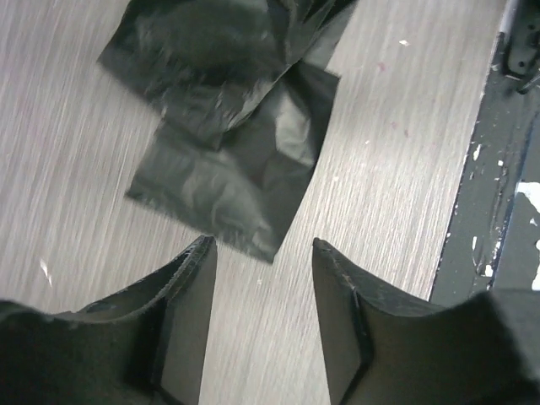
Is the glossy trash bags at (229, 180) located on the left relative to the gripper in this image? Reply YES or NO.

YES

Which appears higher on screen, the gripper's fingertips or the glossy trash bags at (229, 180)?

the glossy trash bags at (229, 180)

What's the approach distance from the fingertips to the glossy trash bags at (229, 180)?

14.4 centimeters

